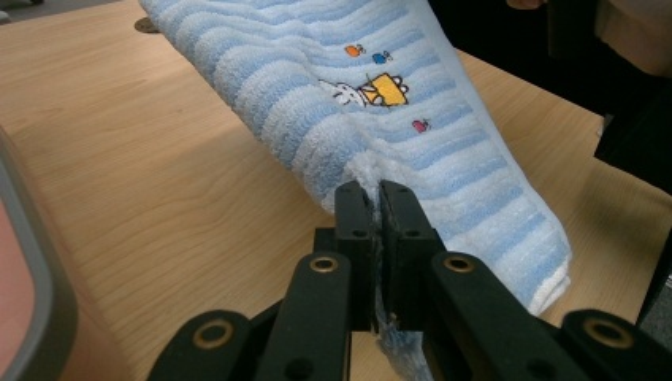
<question>Is it the basin at column 35, row 292 or the surface at column 53, row 89 that's farther from the camera?</question>
<answer>the surface at column 53, row 89</answer>
<question>distance camera the surface at column 649, row 197
Report lengths in m.</question>
<answer>~0.270 meters</answer>
<question>How far into the scene is the surface at column 89, row 202, counting from the camera, in m?</question>
<answer>~0.230 meters</answer>
<question>What's the distance from my viewpoint to the surface at column 100, row 30, in m?</question>
<answer>~0.378 meters</answer>
<question>Let me know the depth of the surface at column 127, row 61. Report lengths in m.</question>
<answer>~0.343 meters</answer>
